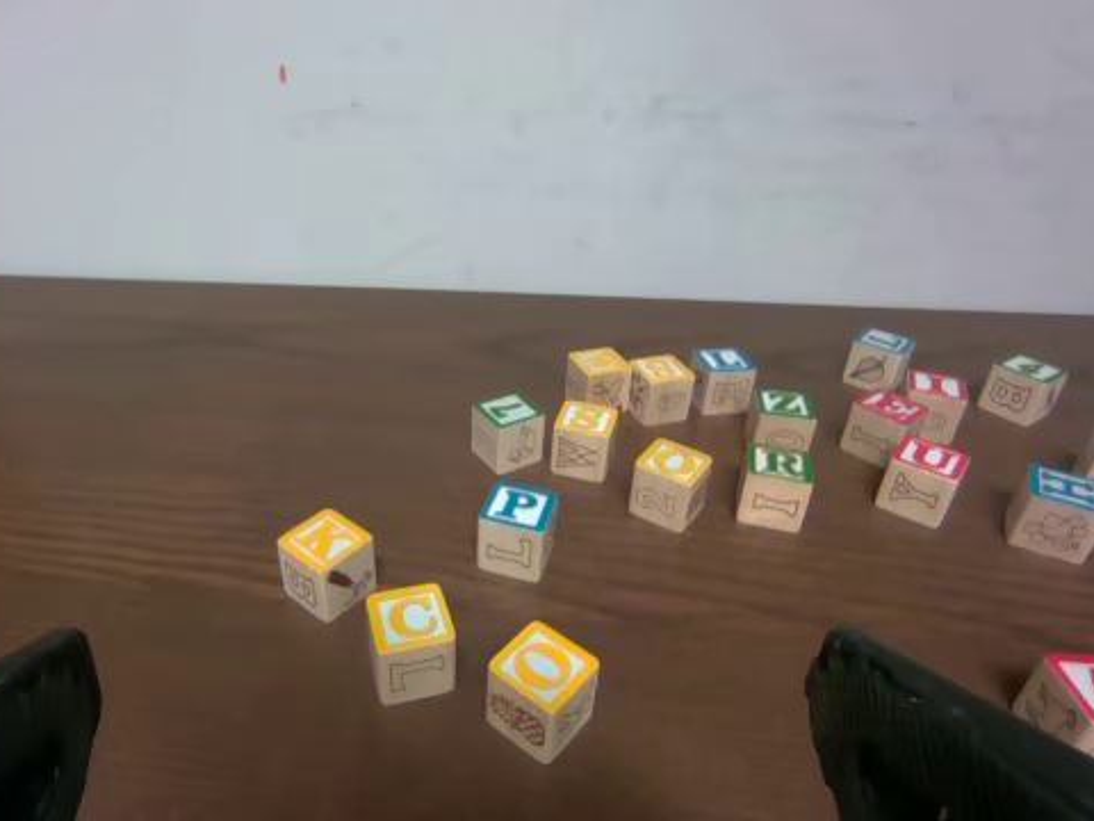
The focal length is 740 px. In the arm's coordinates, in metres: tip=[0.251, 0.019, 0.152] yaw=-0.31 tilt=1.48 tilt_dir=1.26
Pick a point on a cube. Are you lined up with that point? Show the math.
Cube: at (541, 669)
Spot straight below the gripper: below the image
Offset right in the image ≈ 0.035 m
Offset up in the image ≈ 0.111 m
Image right, in the arm's axes = (cos(yaw), sin(yaw)) = (cos(-0.31), sin(-0.31)) = (0.952, -0.305)
Image up, in the arm's axes = (-sin(yaw), cos(yaw)) = (0.305, 0.952)
Move = offset right × image right + offset up × image up = 0.035 × (0.952, -0.305) + 0.111 × (0.305, 0.952) = (0.067, 0.095) m
Target = tip + move = (0.251, 0.019) + (0.067, 0.095) = (0.318, 0.114) m
Length of the move = √(0.067² + 0.095²) = 0.116 m
Lined up (within 0.02 m)? 0.116 ≥ 0.02, so no
